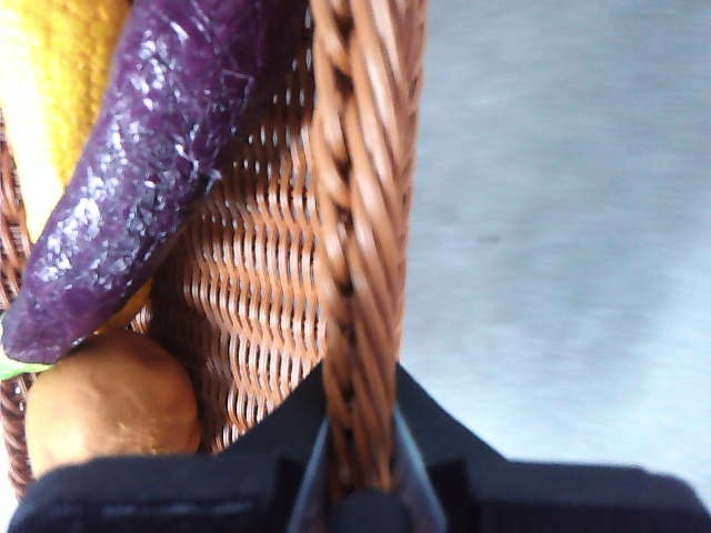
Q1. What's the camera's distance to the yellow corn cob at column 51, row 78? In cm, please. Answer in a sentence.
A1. The distance between the lens and the yellow corn cob at column 51, row 78 is 15.7 centimetres.

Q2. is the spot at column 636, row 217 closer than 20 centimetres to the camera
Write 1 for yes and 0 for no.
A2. 0

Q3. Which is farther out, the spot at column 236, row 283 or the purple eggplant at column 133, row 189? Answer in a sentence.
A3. In terms of distance to the camera, between the spot at column 236, row 283 and the purple eggplant at column 133, row 189 the larger belongs to the spot at column 236, row 283.

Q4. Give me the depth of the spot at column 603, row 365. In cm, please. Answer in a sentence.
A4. From the viewpoint of this photo, the spot at column 603, row 365 is 25.8 centimetres away.

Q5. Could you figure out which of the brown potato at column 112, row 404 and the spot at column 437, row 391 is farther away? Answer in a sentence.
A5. Between the brown potato at column 112, row 404 and the spot at column 437, row 391, the greater distance from the camera belongs to the spot at column 437, row 391.

